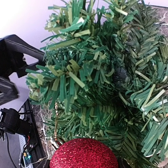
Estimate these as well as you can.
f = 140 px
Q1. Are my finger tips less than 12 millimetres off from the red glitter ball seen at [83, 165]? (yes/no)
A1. no

